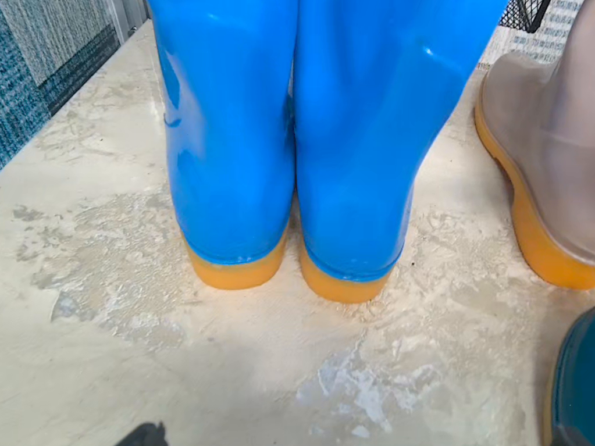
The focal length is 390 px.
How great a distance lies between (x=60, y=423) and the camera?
7.61 inches

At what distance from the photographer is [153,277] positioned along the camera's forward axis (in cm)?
24.4

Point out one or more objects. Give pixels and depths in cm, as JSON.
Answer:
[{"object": "blue heels", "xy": [241, 200], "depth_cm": 18.6}]

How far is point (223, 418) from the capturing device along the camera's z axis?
19.2cm

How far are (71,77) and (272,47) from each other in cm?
36.1

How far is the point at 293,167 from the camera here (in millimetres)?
203

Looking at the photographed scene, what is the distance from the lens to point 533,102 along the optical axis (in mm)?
259

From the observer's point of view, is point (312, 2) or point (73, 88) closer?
point (312, 2)

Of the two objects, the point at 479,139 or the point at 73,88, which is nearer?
the point at 479,139

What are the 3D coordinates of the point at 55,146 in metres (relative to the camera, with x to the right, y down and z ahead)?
(-0.173, -0.053, 0.319)

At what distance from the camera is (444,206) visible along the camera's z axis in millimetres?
283

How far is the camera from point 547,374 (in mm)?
200

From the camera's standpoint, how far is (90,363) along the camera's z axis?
211 mm

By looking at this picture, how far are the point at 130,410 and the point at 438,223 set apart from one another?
0.689ft

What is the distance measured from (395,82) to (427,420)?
15.4cm

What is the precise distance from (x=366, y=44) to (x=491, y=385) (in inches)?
6.85

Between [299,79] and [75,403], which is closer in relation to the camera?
[299,79]

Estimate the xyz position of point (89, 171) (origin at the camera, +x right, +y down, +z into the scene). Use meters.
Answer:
(-0.142, -0.034, 0.303)
